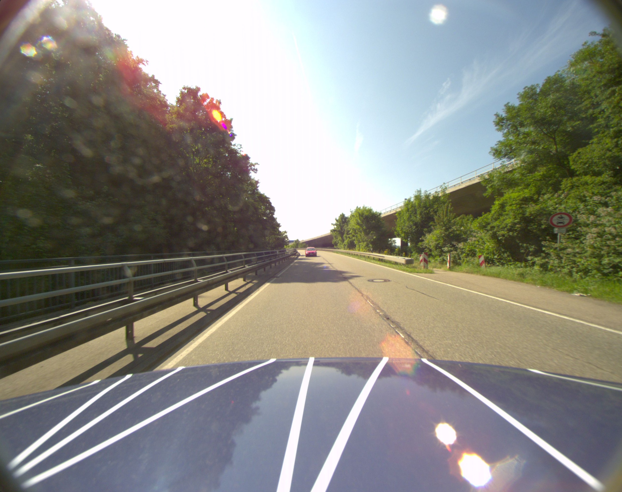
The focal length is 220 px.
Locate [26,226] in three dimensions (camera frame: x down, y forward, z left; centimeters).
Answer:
(-91, 923, 1208)

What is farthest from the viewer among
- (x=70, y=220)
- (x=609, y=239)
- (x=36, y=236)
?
(x=70, y=220)

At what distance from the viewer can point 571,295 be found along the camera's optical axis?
6.84 meters

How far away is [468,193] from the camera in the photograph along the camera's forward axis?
3317 cm

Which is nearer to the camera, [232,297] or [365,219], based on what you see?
[232,297]

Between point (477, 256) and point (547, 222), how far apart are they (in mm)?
4845

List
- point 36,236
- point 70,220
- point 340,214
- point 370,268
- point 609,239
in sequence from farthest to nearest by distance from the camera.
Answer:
point 340,214, point 370,268, point 70,220, point 36,236, point 609,239

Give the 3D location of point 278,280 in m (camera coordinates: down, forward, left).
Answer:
(1.62, 10.88, 1.71)

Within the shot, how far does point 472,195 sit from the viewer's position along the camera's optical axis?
33.9 meters

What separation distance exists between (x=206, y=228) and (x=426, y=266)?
18.4 meters

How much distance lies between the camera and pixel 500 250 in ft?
37.9

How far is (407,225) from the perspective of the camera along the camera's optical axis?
24467 millimetres

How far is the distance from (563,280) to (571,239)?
192 centimetres

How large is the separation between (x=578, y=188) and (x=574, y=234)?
2415 mm

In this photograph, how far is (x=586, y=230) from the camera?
7.87 meters

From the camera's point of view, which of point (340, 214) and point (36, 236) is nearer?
point (36, 236)

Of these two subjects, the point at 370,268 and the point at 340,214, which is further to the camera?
the point at 340,214

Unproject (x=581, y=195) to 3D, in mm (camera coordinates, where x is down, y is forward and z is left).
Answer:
(-2245, 9253, -11407)

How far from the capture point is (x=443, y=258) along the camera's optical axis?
18.7 meters

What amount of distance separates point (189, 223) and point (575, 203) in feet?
78.0

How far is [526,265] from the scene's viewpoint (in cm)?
1113

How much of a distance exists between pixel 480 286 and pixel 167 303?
35.2 feet

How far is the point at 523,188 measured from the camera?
1437cm
